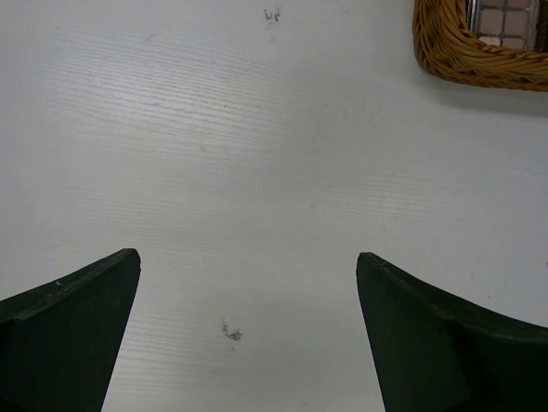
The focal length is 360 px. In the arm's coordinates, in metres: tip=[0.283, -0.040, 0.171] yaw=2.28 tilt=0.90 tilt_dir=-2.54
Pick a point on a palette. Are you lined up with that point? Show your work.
Palette: pixel (502, 13)
Spot straight below the gripper: (229, 239)
Gap right in the picture: about 0.219 m
Gap up in the picture: about 0.184 m
Picture right, in the arm's axes = (cos(yaw), sin(yaw)) = (cos(2.28), sin(2.28)) = (-0.651, 0.759)
Picture up, in the arm's axes = (-sin(yaw), cos(yaw)) = (-0.759, -0.651)
Move = gap right * picture right + gap up * picture up = 0.219 * (-0.651, 0.759) + 0.184 * (-0.759, -0.651) = (-0.282, 0.046) m
Target = tip + move = (0.283, -0.040) + (-0.282, 0.046) = (0.001, 0.006) m
Distance to move = sqrt((-0.282)^2 + 0.046^2) = 0.286 m
Lined up (within 0.02 m)? 0.286 >= 0.02, so no
